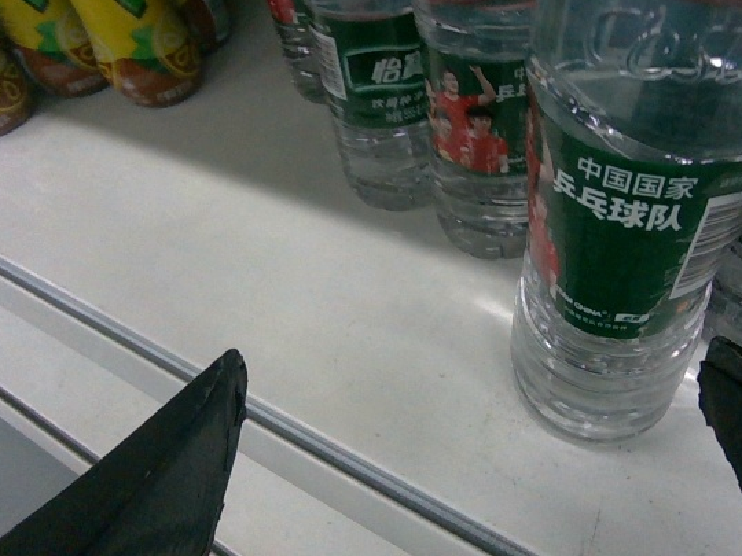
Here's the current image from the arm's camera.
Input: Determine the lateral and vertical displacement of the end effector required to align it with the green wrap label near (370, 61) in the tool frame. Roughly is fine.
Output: 3 cm left, 2 cm up.
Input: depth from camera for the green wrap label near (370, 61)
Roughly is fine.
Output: About 23 cm.
